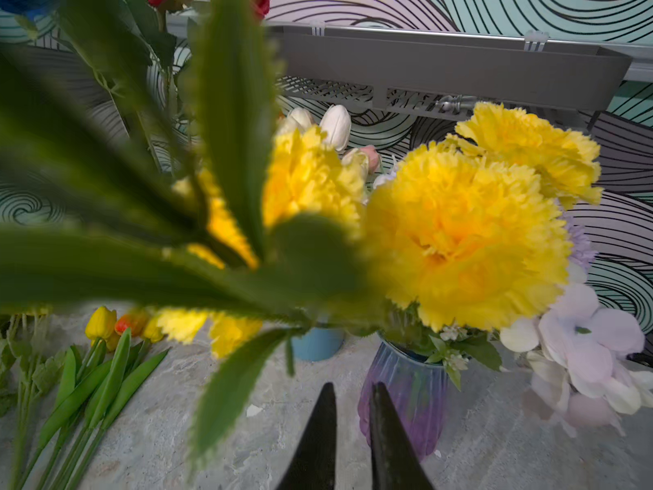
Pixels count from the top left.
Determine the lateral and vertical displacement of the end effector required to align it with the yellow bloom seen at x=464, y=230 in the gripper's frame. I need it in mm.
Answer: Right: 39 mm / up: 49 mm
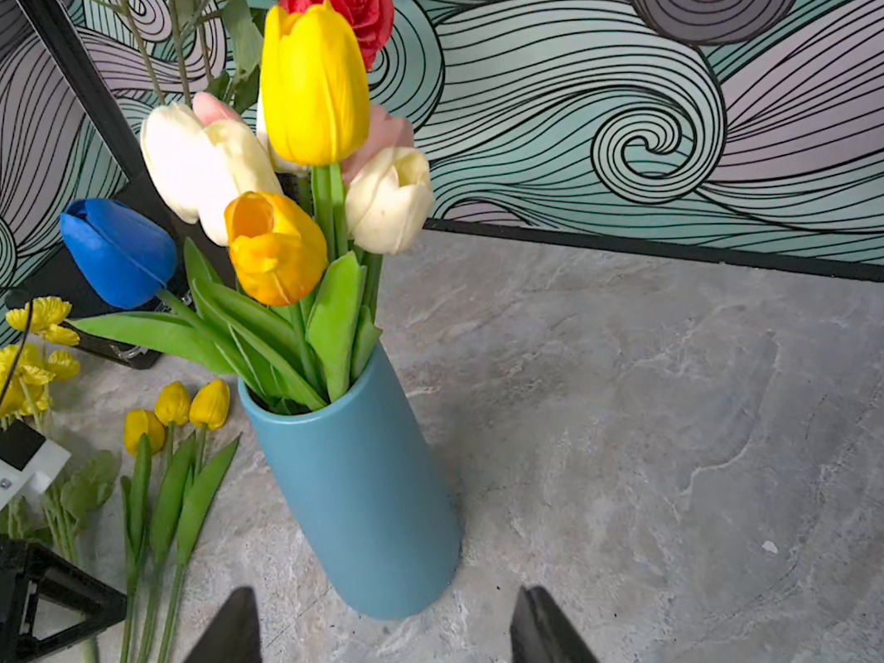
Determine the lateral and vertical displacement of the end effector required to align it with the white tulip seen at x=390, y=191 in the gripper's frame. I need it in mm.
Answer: Right: 2 mm / up: 33 mm
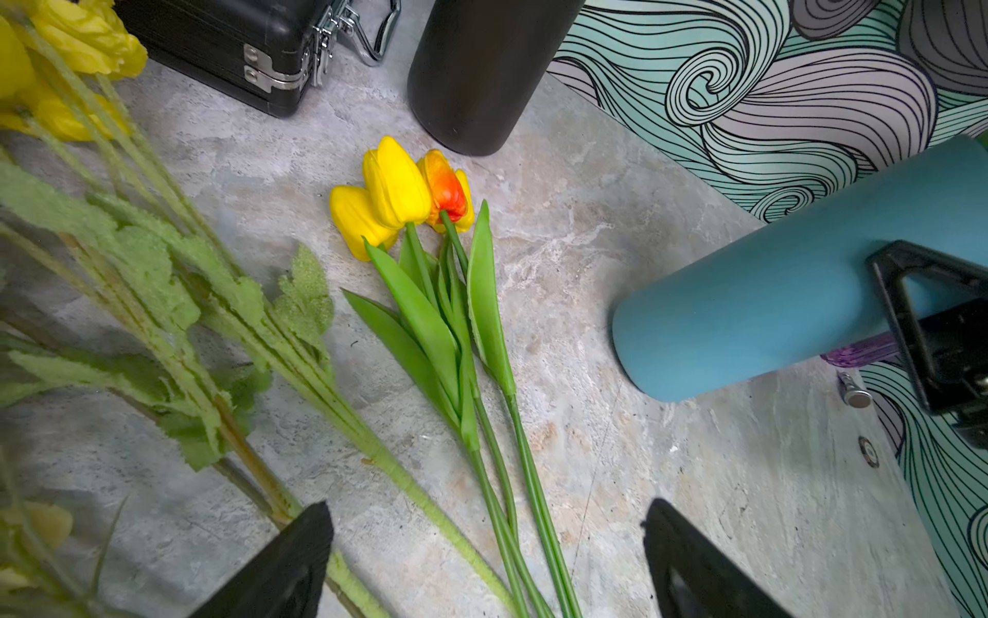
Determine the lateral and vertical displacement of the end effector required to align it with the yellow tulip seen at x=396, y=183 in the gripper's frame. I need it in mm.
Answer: Left: 51 mm / up: 62 mm
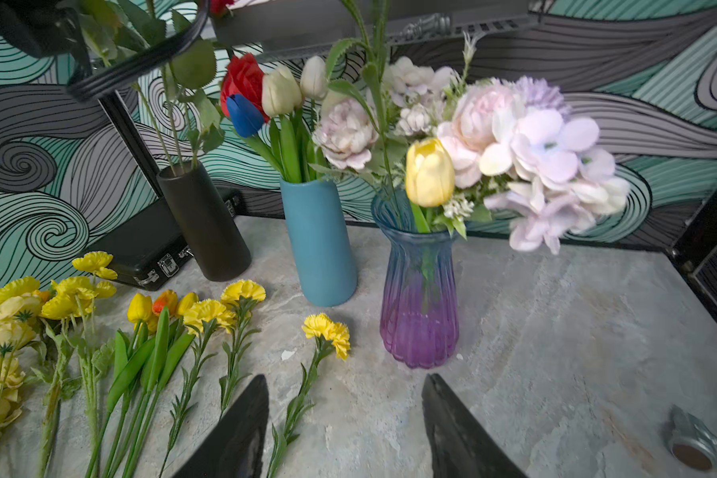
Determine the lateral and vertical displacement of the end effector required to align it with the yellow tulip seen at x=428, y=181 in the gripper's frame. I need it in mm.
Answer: Right: 54 mm / up: 40 mm
